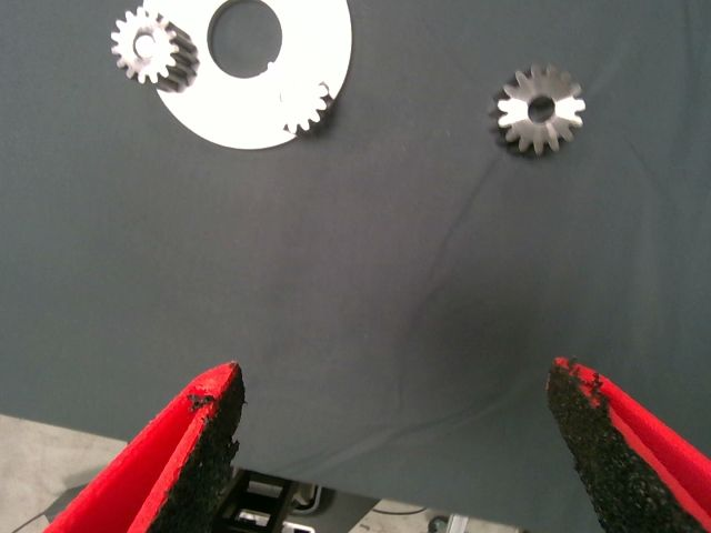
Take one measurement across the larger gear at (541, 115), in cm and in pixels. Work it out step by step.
Real size ≈ 4.8 cm
Endpoints: (541, 69), (541, 153)
Apparent size = 153 - 69 = 84 px
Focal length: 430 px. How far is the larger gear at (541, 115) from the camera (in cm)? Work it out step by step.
Distance = focal length × real size / apparent size = 430 × 4.8 / 84 = 24.6 cm
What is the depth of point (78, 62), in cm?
28.3
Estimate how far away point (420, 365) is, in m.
0.305
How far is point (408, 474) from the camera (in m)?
0.315
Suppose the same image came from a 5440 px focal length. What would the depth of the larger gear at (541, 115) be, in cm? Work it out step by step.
Distance = focal length × real size / apparent size = 5440 × 4.8 / 84 = 310.9 cm
